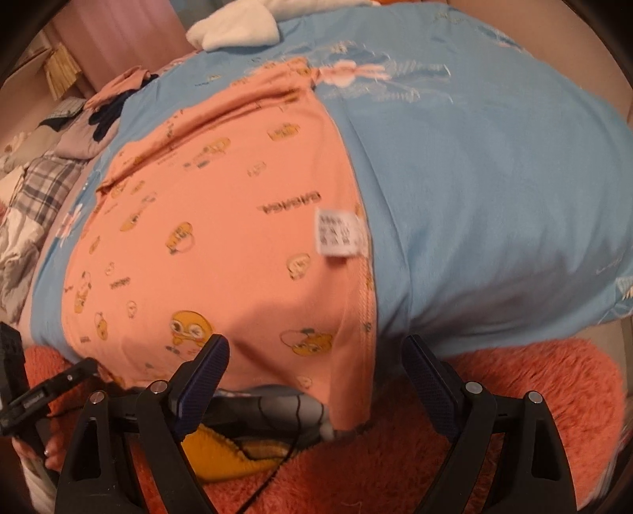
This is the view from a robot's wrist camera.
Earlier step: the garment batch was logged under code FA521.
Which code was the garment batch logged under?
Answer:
The garment batch was logged under code FA521.
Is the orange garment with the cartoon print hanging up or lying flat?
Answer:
Lying flat
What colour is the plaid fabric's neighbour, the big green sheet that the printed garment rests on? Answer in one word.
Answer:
Blue
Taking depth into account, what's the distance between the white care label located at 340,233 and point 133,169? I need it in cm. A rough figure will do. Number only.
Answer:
31
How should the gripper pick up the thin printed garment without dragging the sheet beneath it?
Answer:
Pinch only the garment's edge and lift it gently straight up.
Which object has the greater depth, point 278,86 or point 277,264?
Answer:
point 278,86
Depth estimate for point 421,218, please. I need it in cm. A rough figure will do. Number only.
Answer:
11
